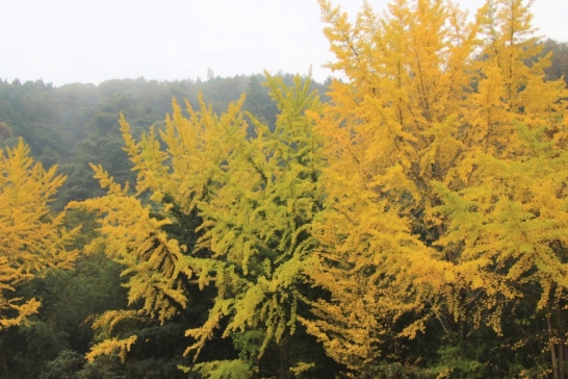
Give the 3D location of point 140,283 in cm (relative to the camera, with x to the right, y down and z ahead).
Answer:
(-493, 324, 2234)

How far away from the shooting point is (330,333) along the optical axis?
19710 millimetres

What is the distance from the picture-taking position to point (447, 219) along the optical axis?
16985 mm

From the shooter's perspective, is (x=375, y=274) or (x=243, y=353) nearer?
(x=375, y=274)

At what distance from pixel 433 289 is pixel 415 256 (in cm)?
212

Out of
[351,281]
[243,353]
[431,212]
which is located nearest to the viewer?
[431,212]

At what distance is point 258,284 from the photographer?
1881 cm

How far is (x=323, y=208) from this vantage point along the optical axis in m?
20.7

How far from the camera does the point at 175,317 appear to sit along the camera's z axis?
79.8 feet

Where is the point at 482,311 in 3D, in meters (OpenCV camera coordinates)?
(5.14, 3.17, 16.88)

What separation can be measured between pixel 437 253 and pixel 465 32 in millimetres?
6421

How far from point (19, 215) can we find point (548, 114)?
23.5 meters

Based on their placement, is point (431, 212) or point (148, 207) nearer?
point (431, 212)

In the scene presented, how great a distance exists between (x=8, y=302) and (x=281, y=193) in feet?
56.5

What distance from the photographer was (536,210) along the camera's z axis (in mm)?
14337

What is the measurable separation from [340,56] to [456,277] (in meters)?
7.06

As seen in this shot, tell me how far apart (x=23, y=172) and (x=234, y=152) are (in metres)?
16.4

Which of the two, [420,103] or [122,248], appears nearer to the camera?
[420,103]

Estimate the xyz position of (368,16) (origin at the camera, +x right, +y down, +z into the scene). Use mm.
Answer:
(2347, -4796, 18047)

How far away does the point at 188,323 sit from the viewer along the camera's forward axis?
24135 millimetres

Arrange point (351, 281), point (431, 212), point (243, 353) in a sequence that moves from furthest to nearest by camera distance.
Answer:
1. point (243, 353)
2. point (351, 281)
3. point (431, 212)

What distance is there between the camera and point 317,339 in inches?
783

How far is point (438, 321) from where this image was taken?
19104 millimetres
